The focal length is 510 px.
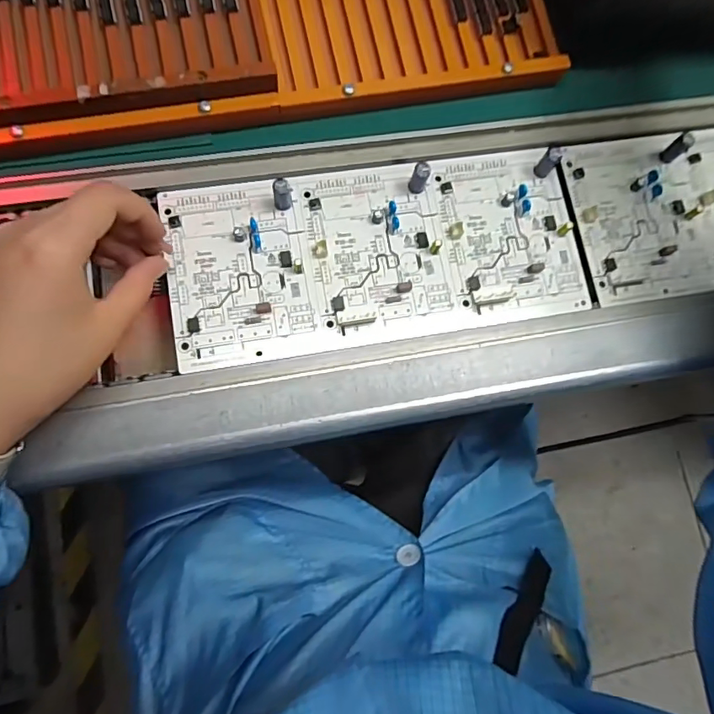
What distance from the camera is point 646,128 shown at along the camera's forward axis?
34.3 cm

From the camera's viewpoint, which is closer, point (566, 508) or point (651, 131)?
point (651, 131)

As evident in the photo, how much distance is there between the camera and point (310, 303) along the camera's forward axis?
0.306m

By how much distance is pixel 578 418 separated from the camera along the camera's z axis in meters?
1.128

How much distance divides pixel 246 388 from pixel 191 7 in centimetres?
22.1

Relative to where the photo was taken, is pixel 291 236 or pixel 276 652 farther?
pixel 276 652

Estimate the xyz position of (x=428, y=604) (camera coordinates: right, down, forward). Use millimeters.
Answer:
(53, 182, 375)

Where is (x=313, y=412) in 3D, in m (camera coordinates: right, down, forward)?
(-0.024, 0.031, 0.282)

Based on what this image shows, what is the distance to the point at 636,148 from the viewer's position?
34.9cm

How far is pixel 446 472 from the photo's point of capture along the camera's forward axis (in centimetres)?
49.2

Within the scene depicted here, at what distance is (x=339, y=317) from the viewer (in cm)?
30.3

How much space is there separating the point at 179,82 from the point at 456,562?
1.305ft

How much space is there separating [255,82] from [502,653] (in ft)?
1.328

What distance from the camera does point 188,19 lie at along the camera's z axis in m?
0.293

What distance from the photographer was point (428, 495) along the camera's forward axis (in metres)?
0.481

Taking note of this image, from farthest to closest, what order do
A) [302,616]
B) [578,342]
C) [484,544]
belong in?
[484,544] → [302,616] → [578,342]

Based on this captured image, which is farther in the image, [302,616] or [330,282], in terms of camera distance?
[302,616]

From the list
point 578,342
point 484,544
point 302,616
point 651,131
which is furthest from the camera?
point 484,544

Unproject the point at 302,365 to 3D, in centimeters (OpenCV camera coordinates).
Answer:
(-3.2, 0.5, 29.5)

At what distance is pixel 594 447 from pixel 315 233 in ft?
3.279

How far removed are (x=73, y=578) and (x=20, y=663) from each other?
0.183 metres

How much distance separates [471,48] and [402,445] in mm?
318

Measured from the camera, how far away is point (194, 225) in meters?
0.309
